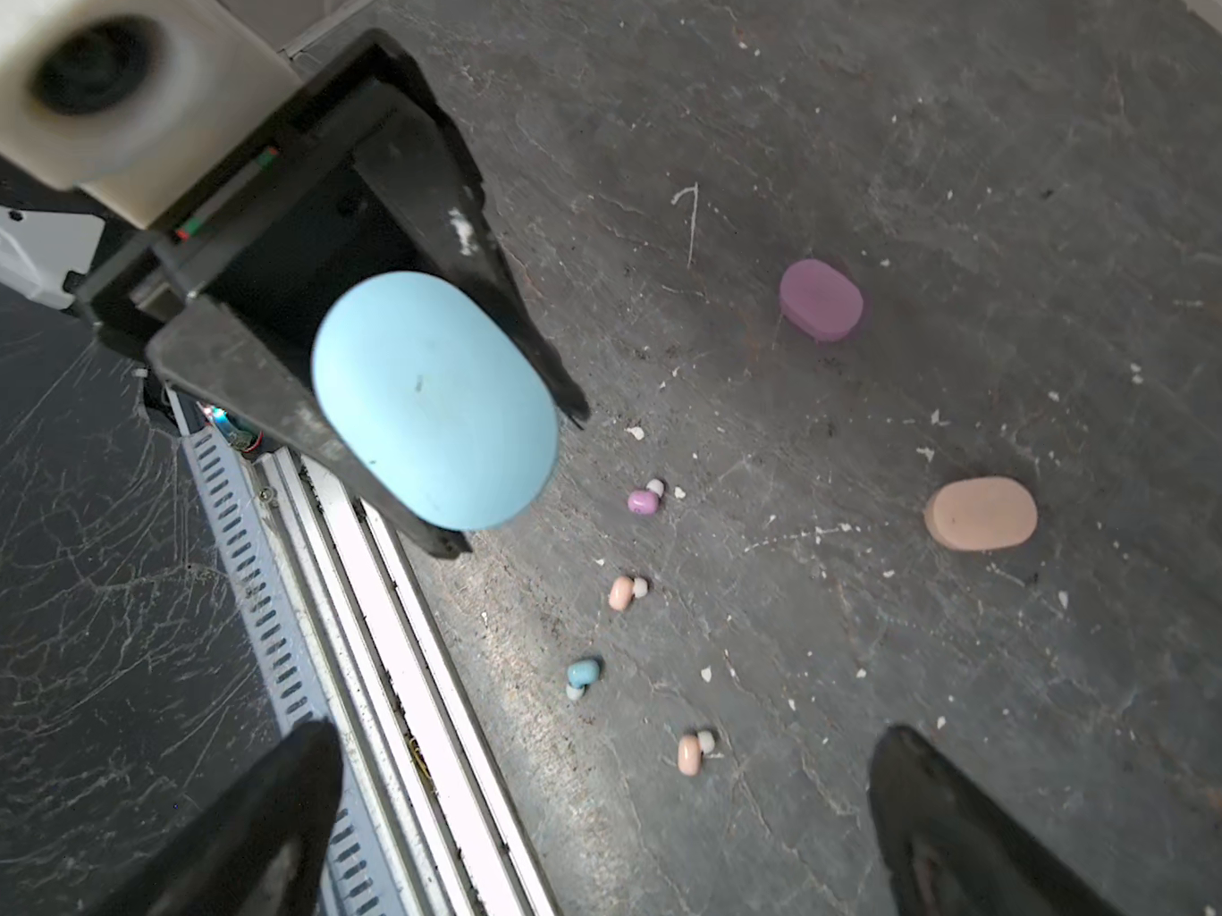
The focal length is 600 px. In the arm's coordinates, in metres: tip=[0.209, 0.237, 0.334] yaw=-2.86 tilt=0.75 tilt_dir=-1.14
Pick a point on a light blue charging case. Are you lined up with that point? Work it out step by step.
Light blue charging case: pixel (433, 395)
Spot straight below the gripper: (680, 630)
Gap right in the image ≈ -0.042 m
Gap up in the image ≈ 0.061 m
Image right, in the arm's axes = (cos(yaw), sin(yaw)) = (cos(-2.86), sin(-2.86)) = (-0.961, -0.278)
Image up, in the arm's axes = (-sin(yaw), cos(yaw)) = (0.278, -0.961)
Move = gap right × image right + gap up × image up = -0.042 × (-0.961, -0.278) + 0.061 × (0.278, -0.961) = (0.057, -0.047) m
New position = tip + move = (0.209, 0.237) + (0.057, -0.047) = (0.266, 0.190) m
Distance to move = √(0.057² + (-0.047)²) = 0.074 m
Lined up (within 0.02 m)? 0.074 ≥ 0.02, so no
